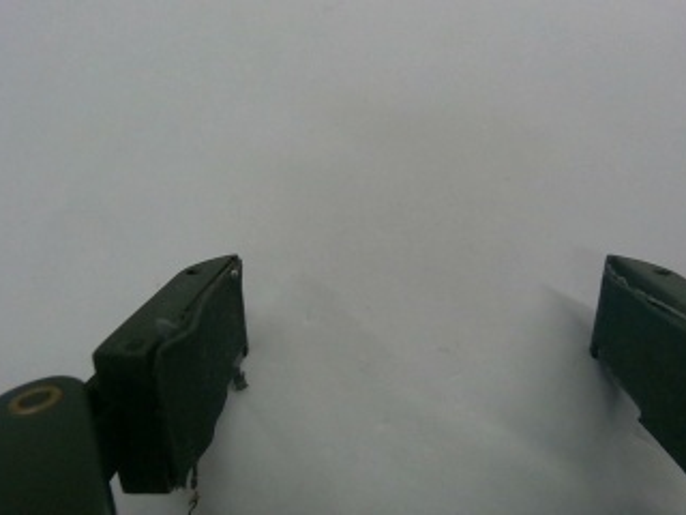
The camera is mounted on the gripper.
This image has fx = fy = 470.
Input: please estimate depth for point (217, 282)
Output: 8.1 cm
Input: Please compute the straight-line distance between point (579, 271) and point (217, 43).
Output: 13.0 cm
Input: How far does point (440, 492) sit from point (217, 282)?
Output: 5.9 cm
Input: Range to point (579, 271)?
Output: 10.9 cm
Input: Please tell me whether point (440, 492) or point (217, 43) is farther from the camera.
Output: point (217, 43)
